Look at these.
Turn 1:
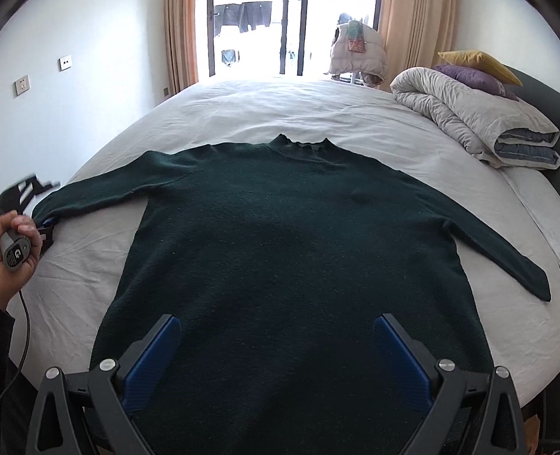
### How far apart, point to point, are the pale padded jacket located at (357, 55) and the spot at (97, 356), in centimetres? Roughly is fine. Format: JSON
{"answer_cm": 243}

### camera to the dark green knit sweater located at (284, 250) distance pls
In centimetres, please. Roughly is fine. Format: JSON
{"answer_cm": 25}

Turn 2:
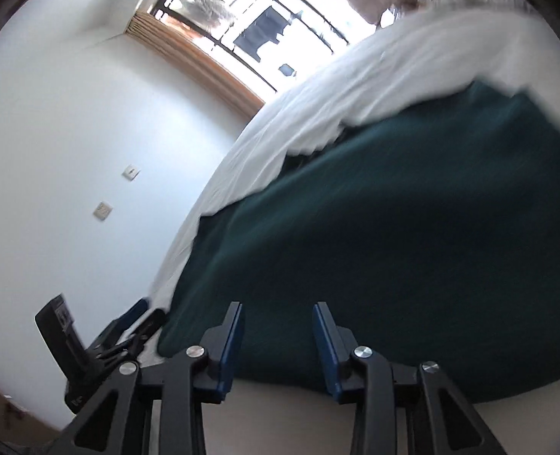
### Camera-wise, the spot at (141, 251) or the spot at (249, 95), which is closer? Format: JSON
{"answer": "spot at (141, 251)"}

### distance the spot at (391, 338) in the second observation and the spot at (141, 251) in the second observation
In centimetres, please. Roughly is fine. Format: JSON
{"answer_cm": 148}

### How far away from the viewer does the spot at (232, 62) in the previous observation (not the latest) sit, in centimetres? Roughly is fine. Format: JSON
{"answer_cm": 215}

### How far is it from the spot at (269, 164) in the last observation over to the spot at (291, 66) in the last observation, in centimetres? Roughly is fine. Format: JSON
{"answer_cm": 232}

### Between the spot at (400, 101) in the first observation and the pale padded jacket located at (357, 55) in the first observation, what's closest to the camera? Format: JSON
{"answer": "spot at (400, 101) in the first observation"}

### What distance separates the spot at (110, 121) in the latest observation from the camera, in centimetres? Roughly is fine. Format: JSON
{"answer_cm": 128}

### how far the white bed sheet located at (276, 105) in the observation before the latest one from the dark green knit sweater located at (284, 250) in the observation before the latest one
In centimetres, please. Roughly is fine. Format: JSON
{"answer_cm": 69}

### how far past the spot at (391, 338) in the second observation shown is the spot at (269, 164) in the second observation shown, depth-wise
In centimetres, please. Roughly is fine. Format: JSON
{"answer_cm": 36}

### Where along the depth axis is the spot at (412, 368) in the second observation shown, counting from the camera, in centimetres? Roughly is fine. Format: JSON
{"answer_cm": 6}

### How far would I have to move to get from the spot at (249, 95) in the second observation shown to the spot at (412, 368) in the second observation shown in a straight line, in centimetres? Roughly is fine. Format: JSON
{"answer_cm": 245}

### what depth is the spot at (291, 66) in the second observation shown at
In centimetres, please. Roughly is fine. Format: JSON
{"answer_cm": 210}

